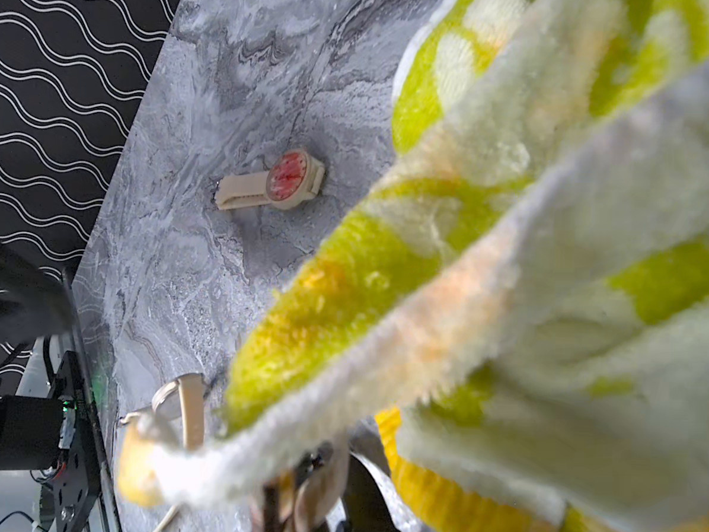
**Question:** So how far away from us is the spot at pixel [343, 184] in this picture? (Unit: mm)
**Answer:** 208 mm

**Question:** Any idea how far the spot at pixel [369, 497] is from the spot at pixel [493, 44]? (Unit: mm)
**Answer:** 145 mm

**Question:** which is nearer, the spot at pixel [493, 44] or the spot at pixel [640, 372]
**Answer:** The spot at pixel [640, 372]

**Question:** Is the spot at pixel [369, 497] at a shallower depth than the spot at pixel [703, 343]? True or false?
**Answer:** False

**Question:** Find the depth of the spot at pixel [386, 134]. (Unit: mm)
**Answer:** 199 mm

